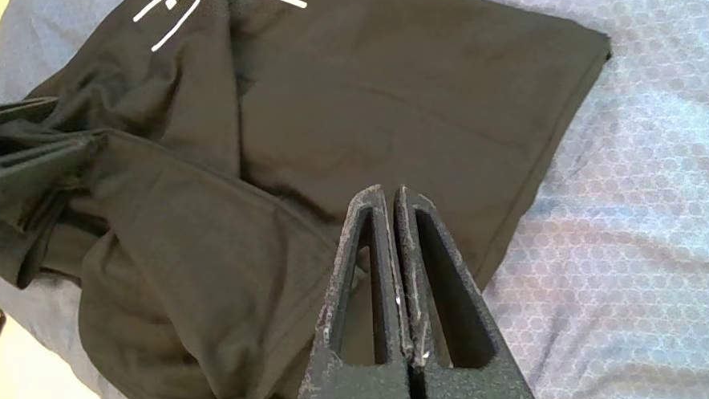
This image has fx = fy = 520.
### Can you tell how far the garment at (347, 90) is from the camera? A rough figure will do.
Depth: 31cm.

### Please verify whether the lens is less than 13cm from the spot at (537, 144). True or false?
False

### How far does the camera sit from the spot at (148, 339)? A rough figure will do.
Around 34cm.

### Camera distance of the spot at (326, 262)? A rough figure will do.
It's about 30cm away.

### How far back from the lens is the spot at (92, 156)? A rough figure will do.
That's 35cm.

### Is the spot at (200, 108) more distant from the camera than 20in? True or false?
False

